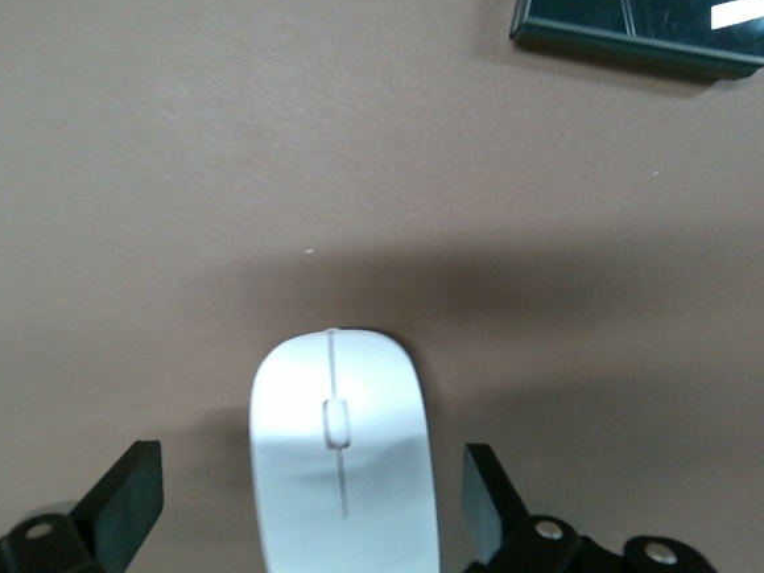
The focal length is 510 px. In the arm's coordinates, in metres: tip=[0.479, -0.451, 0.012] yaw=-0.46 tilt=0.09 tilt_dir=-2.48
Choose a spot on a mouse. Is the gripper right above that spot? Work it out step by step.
Mouse: pixel (342, 461)
Spot straight below the gripper: (313, 455)
Offset right in the picture ~ 0.009 m
Offset up in the picture ~ -0.002 m
Picture right, in the arm's axes = (cos(yaw), sin(yaw)) = (cos(-0.46), sin(-0.46)) = (0.896, -0.444)
Picture up, in the arm's axes = (-sin(yaw), cos(yaw)) = (0.444, 0.896)
Move = offset right * picture right + offset up * picture up = 0.009 * (0.896, -0.444) + (-0.002) * (0.444, 0.896) = (0.007, -0.006) m
New position = tip + move = (0.479, -0.451) + (0.007, -0.006) = (0.486, -0.457) m
Distance to move = sqrt(0.007**2 + (-0.006)**2) = 0.009 m
Lined up (within 0.02 m)? 0.009 < 0.02, so yes
